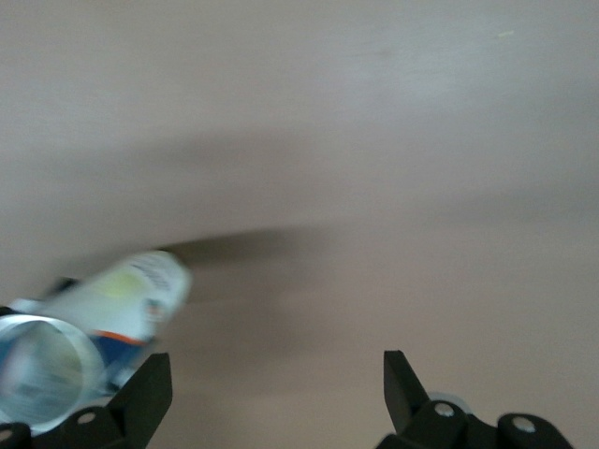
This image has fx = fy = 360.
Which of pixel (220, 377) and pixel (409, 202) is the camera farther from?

I'd go with pixel (220, 377).

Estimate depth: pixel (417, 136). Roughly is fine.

It's about 371 millimetres away.

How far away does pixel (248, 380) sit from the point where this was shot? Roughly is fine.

Close to 458 millimetres.

